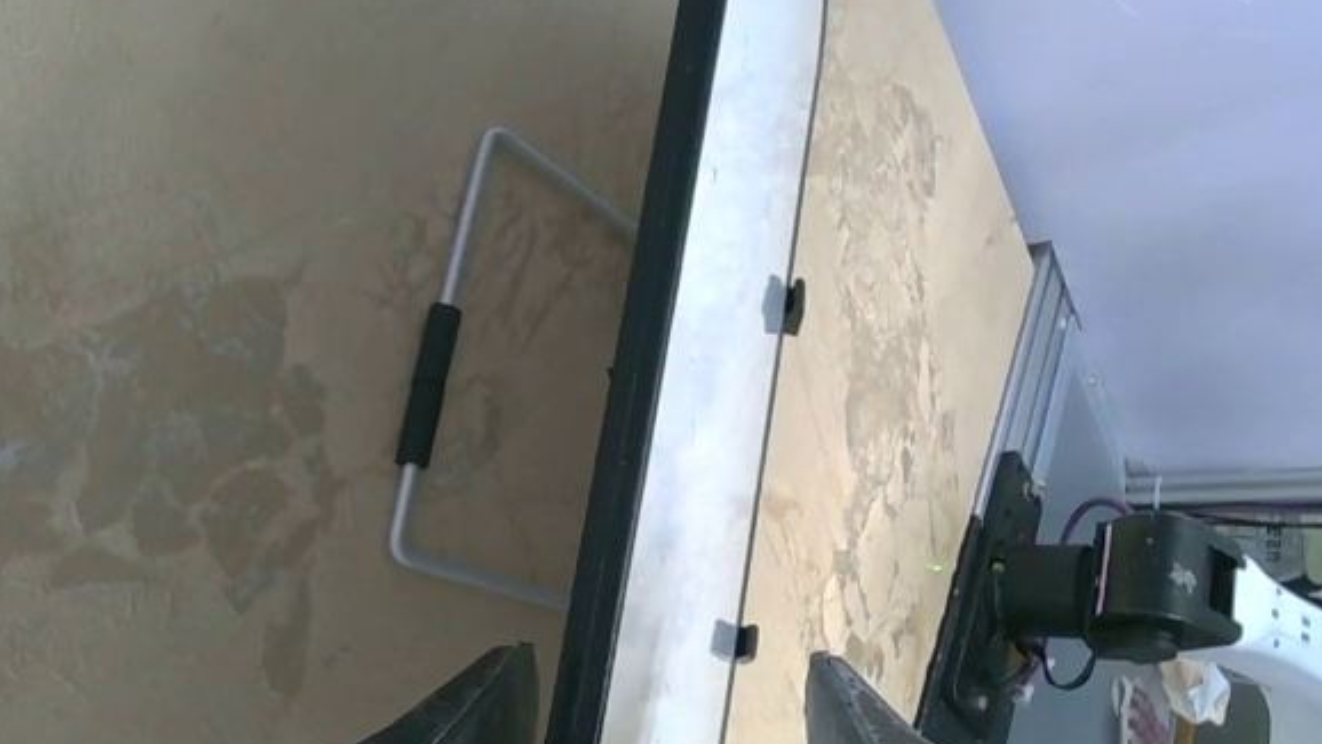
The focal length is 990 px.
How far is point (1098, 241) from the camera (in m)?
0.784
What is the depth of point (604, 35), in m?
0.383
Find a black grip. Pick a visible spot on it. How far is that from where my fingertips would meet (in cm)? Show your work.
Where the fingertips would meet: at (667, 672), depth ≈ 14.8 cm
Black grip: at (444, 319), depth ≈ 31.8 cm
Forward = object depth − fingertip depth = 31.8 − 14.8 = 17.0 cm
Right of the fingertips ≈ -8.1 cm
Down from the fingertips ≈ -8.6 cm
Straight-line distance = √(forward² + right² + down²) = √(17.0² + (-8.1)² + (-8.6)²) = 20.7 cm
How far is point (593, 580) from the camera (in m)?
0.122
